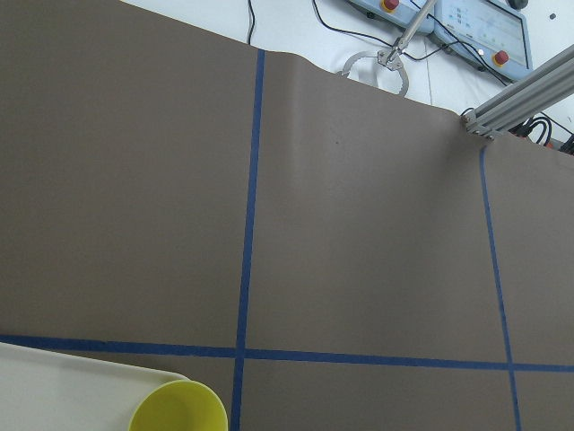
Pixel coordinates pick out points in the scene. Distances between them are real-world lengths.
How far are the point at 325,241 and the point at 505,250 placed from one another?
32.4cm

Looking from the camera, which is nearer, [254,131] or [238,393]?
[238,393]

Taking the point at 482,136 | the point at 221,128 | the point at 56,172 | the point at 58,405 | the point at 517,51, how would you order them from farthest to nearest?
1. the point at 517,51
2. the point at 482,136
3. the point at 221,128
4. the point at 56,172
5. the point at 58,405

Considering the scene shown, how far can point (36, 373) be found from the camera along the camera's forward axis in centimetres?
35.8

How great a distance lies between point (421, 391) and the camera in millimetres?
515

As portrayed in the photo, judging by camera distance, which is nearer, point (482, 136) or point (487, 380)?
point (487, 380)

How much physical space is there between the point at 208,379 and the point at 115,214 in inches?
7.58

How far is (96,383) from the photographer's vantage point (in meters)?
0.374

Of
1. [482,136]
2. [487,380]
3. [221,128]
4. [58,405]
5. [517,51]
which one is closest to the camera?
[58,405]

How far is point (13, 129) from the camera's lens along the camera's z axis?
0.412 metres

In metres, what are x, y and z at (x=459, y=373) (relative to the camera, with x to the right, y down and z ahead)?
(0.226, 0.205, 0.547)

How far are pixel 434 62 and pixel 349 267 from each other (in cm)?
59.4

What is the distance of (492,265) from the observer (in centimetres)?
63.3

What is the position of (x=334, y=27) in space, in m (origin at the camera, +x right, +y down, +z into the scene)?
(0.092, -0.368, 0.806)

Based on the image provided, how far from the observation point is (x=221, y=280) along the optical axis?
45.3 centimetres

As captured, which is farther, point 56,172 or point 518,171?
point 518,171

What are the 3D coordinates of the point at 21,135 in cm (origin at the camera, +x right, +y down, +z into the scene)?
(-26.5, -8.2, 41.3)

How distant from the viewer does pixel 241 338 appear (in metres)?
0.444

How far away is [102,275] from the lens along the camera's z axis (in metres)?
0.406

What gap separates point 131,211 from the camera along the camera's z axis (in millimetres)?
436

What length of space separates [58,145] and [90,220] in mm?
86

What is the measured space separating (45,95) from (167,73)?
5.35 inches

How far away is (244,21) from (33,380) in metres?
0.614
